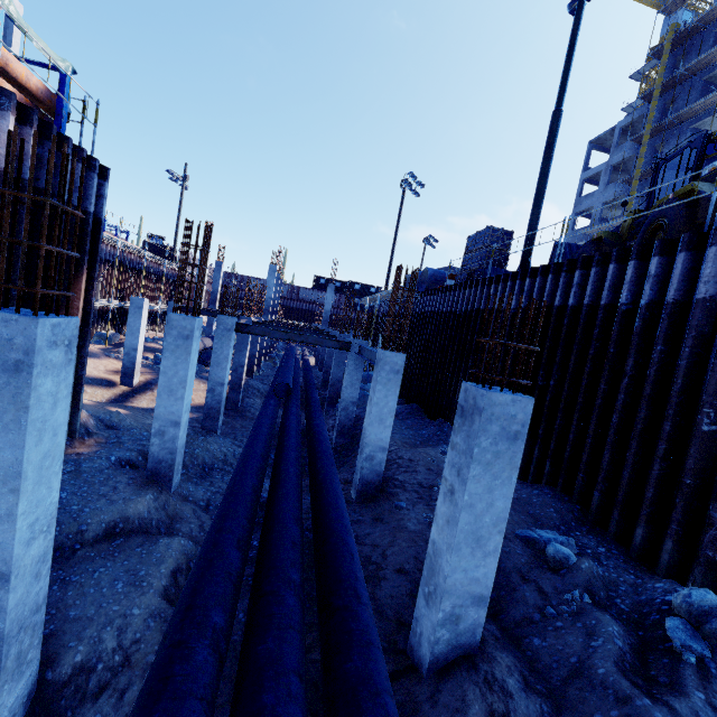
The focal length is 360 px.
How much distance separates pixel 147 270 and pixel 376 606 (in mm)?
32785

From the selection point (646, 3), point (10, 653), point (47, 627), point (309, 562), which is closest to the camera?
point (10, 653)

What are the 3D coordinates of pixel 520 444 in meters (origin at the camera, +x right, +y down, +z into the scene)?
(1.86, 0.99, 4.12)

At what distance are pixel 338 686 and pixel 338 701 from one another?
13cm

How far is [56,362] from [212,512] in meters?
6.57

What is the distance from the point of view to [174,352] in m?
8.09

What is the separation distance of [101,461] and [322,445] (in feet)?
17.7

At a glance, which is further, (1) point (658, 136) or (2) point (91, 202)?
(1) point (658, 136)

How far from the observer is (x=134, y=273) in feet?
93.5

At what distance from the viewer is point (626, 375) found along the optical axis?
7.22 m

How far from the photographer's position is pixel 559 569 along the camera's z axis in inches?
225

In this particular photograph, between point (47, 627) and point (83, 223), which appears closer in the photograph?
point (47, 627)

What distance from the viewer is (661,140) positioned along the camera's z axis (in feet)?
111

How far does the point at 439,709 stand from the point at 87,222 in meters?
11.0

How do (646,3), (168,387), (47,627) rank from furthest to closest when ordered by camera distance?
1. (646,3)
2. (168,387)
3. (47,627)

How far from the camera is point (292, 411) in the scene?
12.4 metres

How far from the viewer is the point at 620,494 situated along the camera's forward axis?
22.8ft

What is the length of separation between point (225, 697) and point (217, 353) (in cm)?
1004

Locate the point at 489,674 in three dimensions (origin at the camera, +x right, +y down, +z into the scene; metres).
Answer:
(1.50, 3.63, 4.12)

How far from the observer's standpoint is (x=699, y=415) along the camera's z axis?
5848mm

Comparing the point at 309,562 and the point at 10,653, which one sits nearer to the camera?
the point at 10,653

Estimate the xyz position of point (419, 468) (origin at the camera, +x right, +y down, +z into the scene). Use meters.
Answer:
(1.77, 3.20, 10.40)

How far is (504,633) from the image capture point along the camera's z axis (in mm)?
4941
